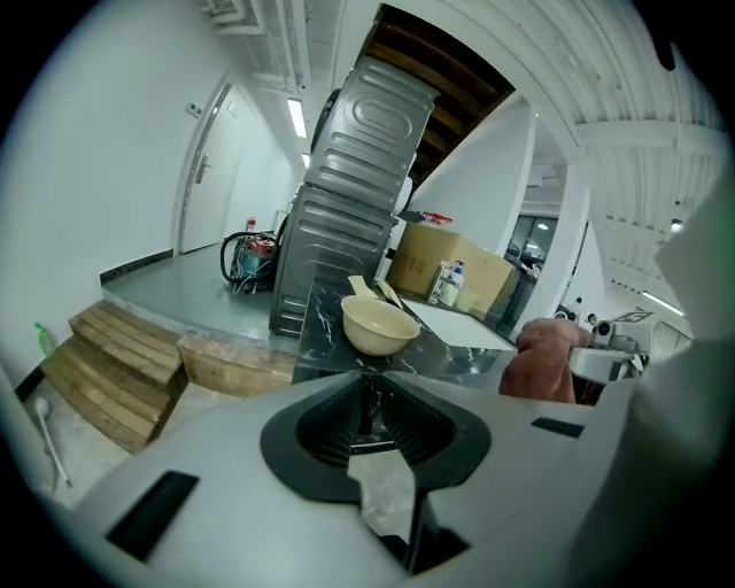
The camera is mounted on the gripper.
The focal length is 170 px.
The nearer to the camera, of pixel (517, 327) and pixel (379, 223), is pixel (379, 223).
Between pixel (505, 216) and pixel (386, 301), the object deeper in the scene is pixel (505, 216).
From where the picture was taken, pixel (412, 342) is about 0.307 meters away.
Between pixel (325, 179) and pixel (270, 227), the greater distance from the camera belongs to pixel (270, 227).
